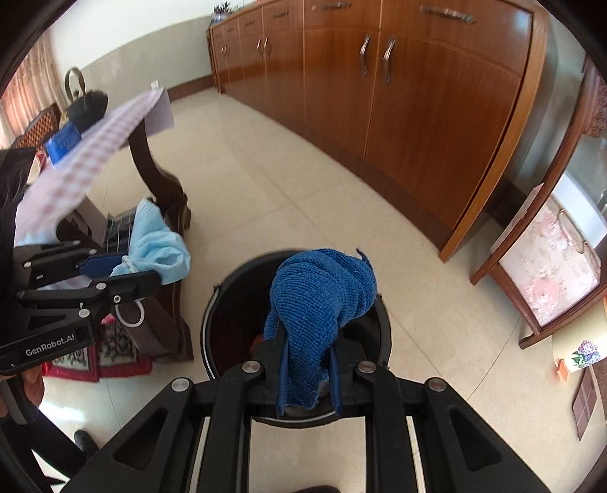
Subtracting the depth of the point at x=409, y=143 from that of the point at x=331, y=212 gives 19.5 cm.
The camera is separated from the point at x=408, y=208 by 67.0 cm.
distance from the point at x=331, y=212 to the point at x=246, y=139 is roughly 68.3 cm
The point at x=229, y=332 lies at a distance from the point at x=409, y=143 of about 62.2 cm.
